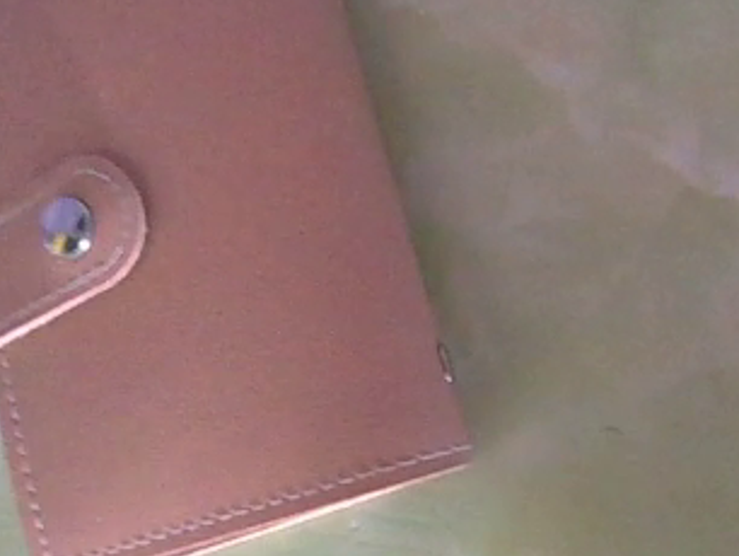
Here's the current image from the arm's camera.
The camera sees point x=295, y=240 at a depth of 5.8 inches.
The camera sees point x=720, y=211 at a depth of 5.7 inches.
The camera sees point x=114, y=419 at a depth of 6.1 inches.
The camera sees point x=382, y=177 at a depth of 5.9 inches.
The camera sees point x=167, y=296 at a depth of 6.0 inches.
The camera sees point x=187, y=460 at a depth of 5.9 inches.
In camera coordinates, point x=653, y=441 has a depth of 5.7 inches.
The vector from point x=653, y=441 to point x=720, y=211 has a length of 1.5 inches.
